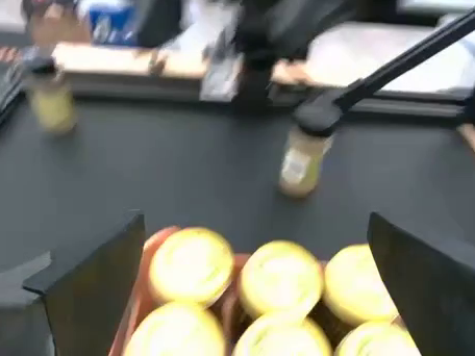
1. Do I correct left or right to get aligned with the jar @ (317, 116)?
Right.
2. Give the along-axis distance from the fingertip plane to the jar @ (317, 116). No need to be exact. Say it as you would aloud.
Two hundred fifty-seven millimetres.
